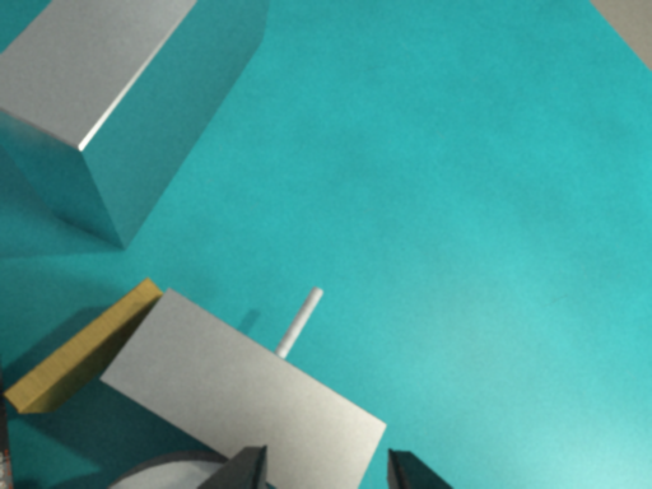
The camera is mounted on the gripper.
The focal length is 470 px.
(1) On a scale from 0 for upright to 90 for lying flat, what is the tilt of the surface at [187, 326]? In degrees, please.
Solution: 90°
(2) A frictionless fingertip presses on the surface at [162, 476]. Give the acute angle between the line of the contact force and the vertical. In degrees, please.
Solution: 0°
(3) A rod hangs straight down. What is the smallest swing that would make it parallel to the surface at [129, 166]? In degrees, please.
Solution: 0°
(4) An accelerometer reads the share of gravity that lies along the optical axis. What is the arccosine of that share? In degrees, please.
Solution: 24°
